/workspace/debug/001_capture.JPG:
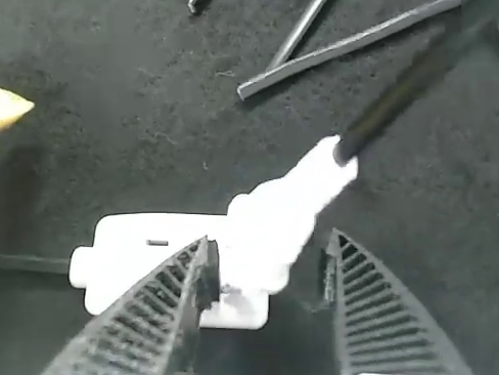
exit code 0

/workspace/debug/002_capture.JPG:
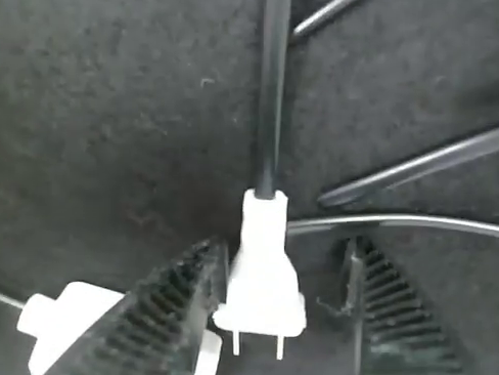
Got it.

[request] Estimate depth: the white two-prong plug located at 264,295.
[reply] The camera sees the white two-prong plug located at 264,295 at a depth of 12.3 centimetres.
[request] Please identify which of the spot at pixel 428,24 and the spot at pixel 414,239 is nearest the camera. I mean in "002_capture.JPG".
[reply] Measured from the camera, the closer of the spot at pixel 428,24 and the spot at pixel 414,239 is the spot at pixel 428,24.
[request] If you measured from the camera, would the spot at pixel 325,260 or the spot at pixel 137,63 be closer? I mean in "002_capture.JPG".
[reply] Between the spot at pixel 325,260 and the spot at pixel 137,63, the lens is nearest to the spot at pixel 137,63.
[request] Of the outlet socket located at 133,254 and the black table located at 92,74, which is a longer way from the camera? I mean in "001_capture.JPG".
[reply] Seen from the camera, of the outlet socket located at 133,254 and the black table located at 92,74 the further one is the black table.
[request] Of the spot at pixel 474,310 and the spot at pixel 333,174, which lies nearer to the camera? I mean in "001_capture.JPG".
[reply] Of the spot at pixel 474,310 and the spot at pixel 333,174, the shallower in depth is the spot at pixel 333,174.
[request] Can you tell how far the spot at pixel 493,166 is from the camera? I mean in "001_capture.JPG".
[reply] Measured from the camera, the spot at pixel 493,166 is 14.9 centimetres away.
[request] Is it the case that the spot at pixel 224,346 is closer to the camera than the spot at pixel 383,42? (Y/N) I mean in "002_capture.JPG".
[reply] N.
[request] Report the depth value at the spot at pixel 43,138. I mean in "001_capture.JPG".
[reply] Looking through the camera, the spot at pixel 43,138 is about 16.0 centimetres away.
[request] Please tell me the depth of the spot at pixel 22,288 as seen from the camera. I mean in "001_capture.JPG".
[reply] The camera depth at the spot at pixel 22,288 is 14.5 centimetres.
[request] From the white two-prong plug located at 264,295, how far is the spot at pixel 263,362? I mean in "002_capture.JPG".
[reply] The distance of the white two-prong plug located at 264,295 from the spot at pixel 263,362 is about 4.7 centimetres.
